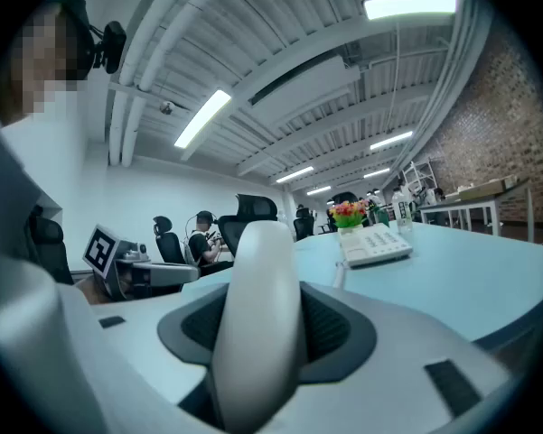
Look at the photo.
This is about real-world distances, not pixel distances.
Based on this photo, what's the distance between point (281, 161) and point (344, 139)?
It comes to 1.9 metres.
From the camera's point of view, is point (281, 161) or point (218, 95) farther away?
Point (281, 161) is deeper.
What distance separates point (377, 153) from the camera?
Its depth is about 3.9 metres.
